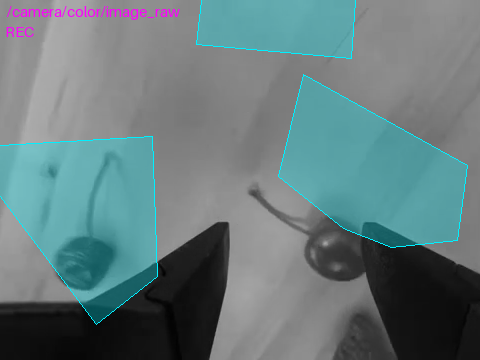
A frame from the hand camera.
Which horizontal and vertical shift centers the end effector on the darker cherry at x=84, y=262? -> left: 92 millimeters / down: 25 millimeters
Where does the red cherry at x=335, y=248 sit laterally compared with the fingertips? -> right: 13 millimeters
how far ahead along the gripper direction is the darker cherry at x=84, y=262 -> around 22 millimeters
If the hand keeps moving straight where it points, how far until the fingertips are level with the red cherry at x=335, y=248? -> around 9 millimeters
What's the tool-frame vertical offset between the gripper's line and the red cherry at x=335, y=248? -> down: 9 millimeters
